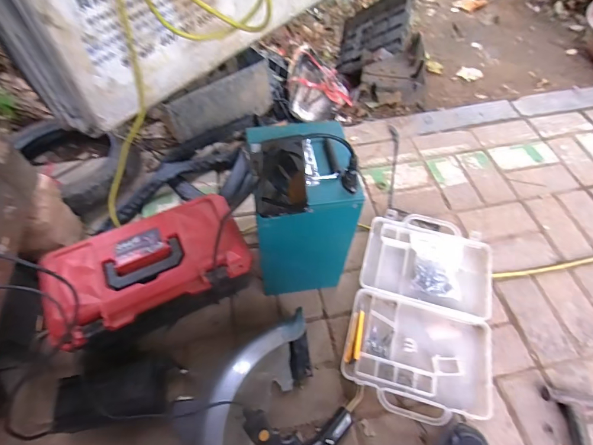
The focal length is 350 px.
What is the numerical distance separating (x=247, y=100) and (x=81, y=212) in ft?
1.752

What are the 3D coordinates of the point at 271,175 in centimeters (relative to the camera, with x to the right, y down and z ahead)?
(-6.7, -12.5, 93.8)

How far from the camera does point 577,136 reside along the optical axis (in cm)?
106.8

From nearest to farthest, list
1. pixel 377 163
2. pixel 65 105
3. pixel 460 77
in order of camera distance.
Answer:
pixel 65 105 < pixel 377 163 < pixel 460 77

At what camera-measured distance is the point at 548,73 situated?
1270 millimetres

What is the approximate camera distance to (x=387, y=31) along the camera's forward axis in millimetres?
1119

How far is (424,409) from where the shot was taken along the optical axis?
67.3 centimetres

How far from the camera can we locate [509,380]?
0.718 meters

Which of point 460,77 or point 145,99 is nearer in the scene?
point 145,99

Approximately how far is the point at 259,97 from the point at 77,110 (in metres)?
0.575

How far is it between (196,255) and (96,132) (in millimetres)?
274

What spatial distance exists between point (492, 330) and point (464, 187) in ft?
1.294

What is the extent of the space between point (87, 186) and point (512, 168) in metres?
1.148

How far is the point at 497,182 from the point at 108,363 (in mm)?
1048

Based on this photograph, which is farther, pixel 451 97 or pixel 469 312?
pixel 451 97

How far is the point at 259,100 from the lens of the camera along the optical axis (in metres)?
1.069

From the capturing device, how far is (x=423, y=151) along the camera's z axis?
3.456ft

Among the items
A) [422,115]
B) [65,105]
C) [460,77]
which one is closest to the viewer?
[65,105]

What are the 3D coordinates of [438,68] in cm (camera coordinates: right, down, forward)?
(51.6, -56.1, 128.9)

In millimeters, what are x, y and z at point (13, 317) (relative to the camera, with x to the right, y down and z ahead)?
(-554, 186, 693)

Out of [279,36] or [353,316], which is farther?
[279,36]

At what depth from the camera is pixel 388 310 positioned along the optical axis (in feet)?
2.525

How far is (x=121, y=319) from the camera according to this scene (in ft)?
1.993
